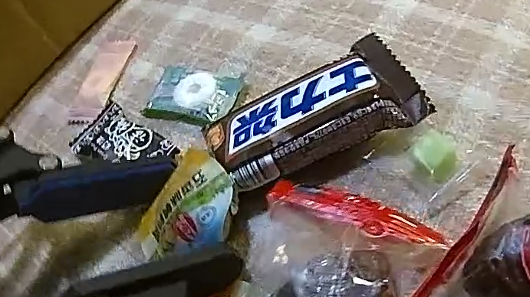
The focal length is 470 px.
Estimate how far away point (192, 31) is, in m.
0.215
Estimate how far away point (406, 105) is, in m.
0.150
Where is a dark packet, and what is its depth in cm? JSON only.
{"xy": [361, 94], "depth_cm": 14.9}
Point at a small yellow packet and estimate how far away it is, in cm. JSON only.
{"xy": [191, 211], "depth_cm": 14.5}
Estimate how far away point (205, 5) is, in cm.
22.2
